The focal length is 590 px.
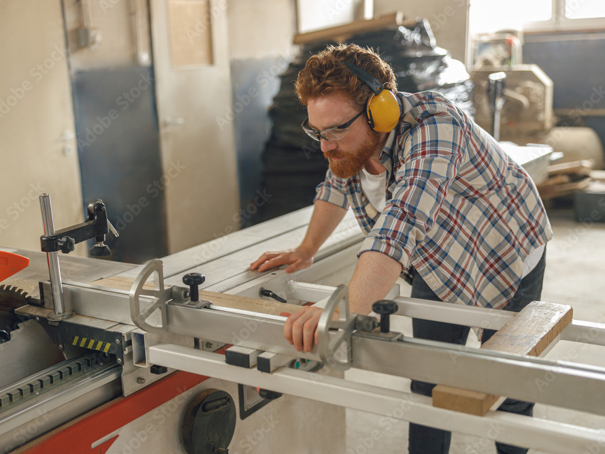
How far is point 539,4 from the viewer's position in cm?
731

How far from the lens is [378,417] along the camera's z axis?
8.52ft

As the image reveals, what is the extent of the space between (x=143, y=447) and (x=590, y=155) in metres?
6.14

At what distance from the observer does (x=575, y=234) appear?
517 cm

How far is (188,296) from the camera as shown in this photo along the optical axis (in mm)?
1246

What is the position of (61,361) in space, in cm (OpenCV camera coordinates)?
(-59, 33, 144)

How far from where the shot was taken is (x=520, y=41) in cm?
683

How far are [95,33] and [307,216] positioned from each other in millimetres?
1869

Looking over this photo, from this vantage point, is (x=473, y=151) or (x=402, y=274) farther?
(x=402, y=274)

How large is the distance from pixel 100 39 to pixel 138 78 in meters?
0.39

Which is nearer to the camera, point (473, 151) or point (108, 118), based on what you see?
point (473, 151)

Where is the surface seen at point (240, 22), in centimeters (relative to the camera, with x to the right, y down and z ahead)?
(-49, -161, 461)

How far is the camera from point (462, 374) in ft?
3.16

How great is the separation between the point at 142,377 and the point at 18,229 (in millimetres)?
2284

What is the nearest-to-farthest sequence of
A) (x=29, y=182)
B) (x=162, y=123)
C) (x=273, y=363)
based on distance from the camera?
1. (x=273, y=363)
2. (x=29, y=182)
3. (x=162, y=123)

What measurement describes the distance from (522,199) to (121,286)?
110 cm

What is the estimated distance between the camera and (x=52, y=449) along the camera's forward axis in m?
1.14

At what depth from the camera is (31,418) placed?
1108 mm

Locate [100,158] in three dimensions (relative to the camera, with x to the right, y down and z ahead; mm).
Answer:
(-1250, -425, 3626)

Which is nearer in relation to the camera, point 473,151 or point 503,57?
point 473,151

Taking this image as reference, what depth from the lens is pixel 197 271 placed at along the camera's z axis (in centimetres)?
174

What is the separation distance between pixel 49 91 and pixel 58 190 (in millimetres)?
561

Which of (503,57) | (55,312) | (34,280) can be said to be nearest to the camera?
(55,312)
